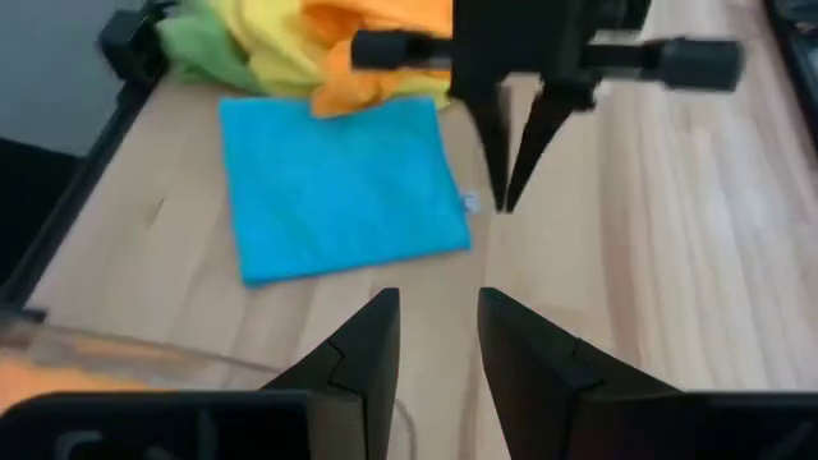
Input: the blue towel how wide
[A] 7.5 inches
[B] 10.9 inches
[C] 5.1 inches
Output: [A] 7.5 inches
Input: At what distance from the camera does the blue towel appear?
[A] 8.0 inches
[B] 25.2 inches
[C] 14.2 inches
[D] 4.5 inches
Output: [C] 14.2 inches
